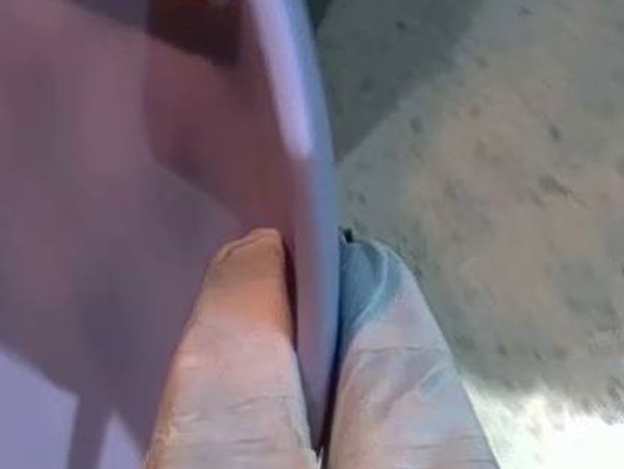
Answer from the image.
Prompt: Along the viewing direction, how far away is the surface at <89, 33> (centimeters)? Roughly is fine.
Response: 15 cm

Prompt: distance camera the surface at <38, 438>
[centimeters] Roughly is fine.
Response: 18 cm

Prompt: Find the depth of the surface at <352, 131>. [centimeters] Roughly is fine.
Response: 20 cm

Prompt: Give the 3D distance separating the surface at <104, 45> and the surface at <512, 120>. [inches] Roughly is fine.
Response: 3 in

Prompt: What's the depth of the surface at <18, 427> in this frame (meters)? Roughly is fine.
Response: 0.18 m

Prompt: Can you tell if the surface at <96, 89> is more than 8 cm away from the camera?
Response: yes

